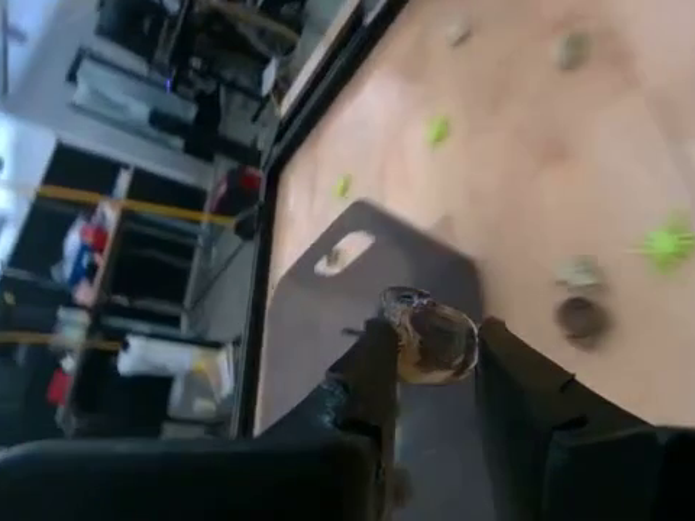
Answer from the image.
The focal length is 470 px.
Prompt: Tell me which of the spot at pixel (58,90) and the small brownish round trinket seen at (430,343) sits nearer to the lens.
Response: the small brownish round trinket seen at (430,343)

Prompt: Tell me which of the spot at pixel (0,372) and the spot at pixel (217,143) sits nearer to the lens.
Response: the spot at pixel (0,372)

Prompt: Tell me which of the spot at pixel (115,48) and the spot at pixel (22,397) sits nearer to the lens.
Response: the spot at pixel (22,397)

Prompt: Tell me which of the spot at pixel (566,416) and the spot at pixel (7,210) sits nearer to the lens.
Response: the spot at pixel (566,416)

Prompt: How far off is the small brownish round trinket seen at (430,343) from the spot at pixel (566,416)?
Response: 0.04 m

